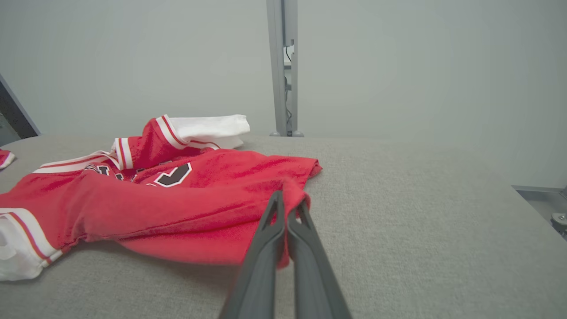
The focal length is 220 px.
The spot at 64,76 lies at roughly 68.5 centimetres from the camera.
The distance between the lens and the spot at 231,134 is 34.3 centimetres.
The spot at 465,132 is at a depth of 62.3 centimetres.
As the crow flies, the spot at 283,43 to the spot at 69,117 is 81.2 centimetres.
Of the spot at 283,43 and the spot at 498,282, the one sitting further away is the spot at 283,43.
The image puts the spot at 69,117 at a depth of 77.0 centimetres.
